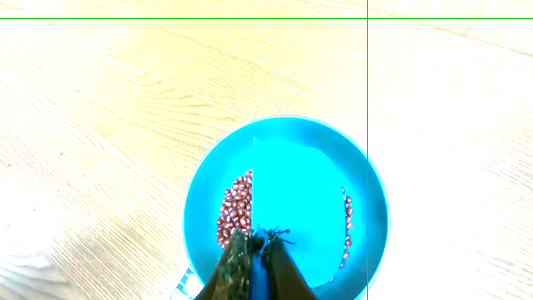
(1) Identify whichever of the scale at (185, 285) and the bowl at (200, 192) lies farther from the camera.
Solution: the scale
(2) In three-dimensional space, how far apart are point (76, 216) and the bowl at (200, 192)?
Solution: about 0.228 metres
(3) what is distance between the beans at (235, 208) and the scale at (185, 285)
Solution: about 0.106 metres
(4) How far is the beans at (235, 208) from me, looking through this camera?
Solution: about 0.270 metres
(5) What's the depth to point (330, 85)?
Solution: about 0.369 metres
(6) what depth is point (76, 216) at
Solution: about 0.359 metres
